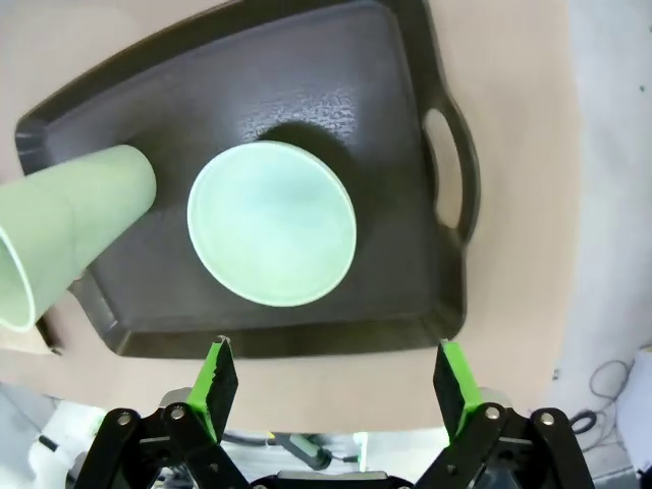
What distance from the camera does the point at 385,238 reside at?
0.938 ft

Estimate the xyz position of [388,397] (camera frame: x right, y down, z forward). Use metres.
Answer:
(0.067, 0.161, 0.378)

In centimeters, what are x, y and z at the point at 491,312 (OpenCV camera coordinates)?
(14.8, 5.6, 30.9)

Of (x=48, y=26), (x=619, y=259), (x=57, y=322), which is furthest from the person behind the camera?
(x=619, y=259)

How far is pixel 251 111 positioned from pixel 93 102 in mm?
156

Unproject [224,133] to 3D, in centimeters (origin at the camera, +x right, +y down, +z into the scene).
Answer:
(-7.7, -8.8, 26.3)

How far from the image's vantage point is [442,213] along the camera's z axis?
264 mm

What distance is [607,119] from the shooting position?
95.4 centimetres

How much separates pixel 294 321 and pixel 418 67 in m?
0.239

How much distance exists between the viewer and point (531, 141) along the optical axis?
0.237 meters

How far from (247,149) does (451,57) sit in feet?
0.497

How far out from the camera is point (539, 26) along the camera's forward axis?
19.7 centimetres

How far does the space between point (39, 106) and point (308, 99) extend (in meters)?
0.253

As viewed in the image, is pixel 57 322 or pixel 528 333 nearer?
pixel 528 333

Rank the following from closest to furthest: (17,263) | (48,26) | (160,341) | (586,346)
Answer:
(17,263)
(48,26)
(160,341)
(586,346)

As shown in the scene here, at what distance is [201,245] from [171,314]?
0.503 feet

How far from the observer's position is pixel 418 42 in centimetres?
20.5

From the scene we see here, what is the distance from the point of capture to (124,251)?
13.03 inches

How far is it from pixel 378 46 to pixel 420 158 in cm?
8.4

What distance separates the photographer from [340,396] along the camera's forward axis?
0.388 m

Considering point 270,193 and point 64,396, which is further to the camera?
point 64,396

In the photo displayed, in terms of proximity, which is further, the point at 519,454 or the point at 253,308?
the point at 253,308

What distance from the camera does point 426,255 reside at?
0.944 ft
